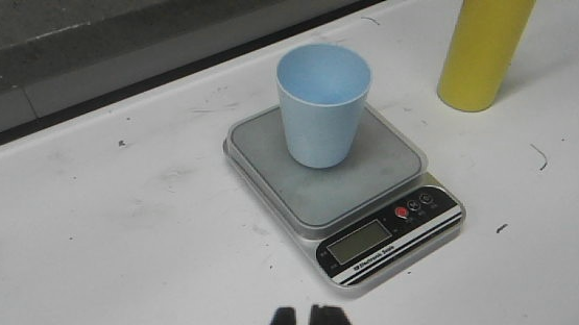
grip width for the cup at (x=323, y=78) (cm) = 6
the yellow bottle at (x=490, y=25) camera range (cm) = 47
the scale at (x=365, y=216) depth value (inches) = 17
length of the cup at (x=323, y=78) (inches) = 4
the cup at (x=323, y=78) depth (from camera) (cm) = 44
